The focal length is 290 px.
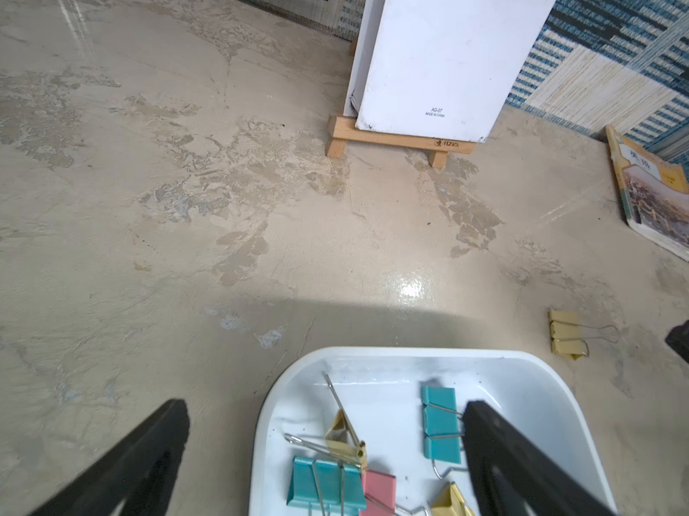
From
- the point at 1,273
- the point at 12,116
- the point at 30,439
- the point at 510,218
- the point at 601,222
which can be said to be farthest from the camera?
the point at 601,222

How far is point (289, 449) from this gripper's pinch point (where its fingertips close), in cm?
14.1

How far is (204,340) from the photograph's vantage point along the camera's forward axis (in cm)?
22.9

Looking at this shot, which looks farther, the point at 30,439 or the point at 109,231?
the point at 109,231

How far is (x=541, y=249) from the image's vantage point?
1.387ft

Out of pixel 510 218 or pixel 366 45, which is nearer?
pixel 366 45

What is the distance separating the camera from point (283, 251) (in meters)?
0.28

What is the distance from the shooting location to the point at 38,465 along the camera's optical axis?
0.560 feet

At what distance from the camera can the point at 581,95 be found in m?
0.58

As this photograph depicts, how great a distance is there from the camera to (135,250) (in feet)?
0.78

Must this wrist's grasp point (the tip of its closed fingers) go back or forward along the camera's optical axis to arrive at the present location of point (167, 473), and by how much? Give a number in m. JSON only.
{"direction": "back", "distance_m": 0.017}

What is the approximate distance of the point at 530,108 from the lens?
60.5cm

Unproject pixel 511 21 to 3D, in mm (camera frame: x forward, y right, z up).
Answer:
(269, 153, 203)

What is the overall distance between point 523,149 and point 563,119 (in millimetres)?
207

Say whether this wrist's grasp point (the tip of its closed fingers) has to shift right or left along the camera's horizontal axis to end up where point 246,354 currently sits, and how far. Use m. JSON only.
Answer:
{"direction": "left", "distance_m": 0.076}

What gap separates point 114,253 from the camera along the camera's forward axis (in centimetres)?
23.0

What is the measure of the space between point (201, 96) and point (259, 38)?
149mm

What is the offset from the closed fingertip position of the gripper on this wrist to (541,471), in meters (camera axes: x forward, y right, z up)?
(-0.024, 0.052, 0.001)

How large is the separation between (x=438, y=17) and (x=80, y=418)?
0.39 m

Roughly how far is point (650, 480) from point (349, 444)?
1.203 feet

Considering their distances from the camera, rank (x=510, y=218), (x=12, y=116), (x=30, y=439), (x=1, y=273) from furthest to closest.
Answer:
(x=510, y=218)
(x=12, y=116)
(x=1, y=273)
(x=30, y=439)

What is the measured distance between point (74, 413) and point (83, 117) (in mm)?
253

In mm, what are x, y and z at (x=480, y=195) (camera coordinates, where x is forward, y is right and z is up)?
(423, 193, 84)

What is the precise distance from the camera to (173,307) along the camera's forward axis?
23.1 centimetres

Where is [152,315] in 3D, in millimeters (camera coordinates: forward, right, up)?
(223, -154, -43)

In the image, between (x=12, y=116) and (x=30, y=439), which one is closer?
(x=30, y=439)

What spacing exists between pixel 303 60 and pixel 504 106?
38.8 centimetres
